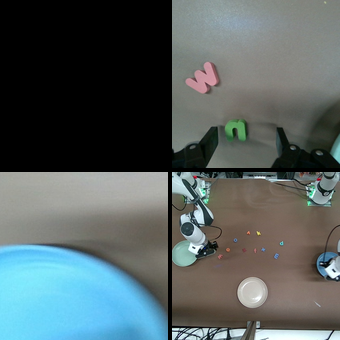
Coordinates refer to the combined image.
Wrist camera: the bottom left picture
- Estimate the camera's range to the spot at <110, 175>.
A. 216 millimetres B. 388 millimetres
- A
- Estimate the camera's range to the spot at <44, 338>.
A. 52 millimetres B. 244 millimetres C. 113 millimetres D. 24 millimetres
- B
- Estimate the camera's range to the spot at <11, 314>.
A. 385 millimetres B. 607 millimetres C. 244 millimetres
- C
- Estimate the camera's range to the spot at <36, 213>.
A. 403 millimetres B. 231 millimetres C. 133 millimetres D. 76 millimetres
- B
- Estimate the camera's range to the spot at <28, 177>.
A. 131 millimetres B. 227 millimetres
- B
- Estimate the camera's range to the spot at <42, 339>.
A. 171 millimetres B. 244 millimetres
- B
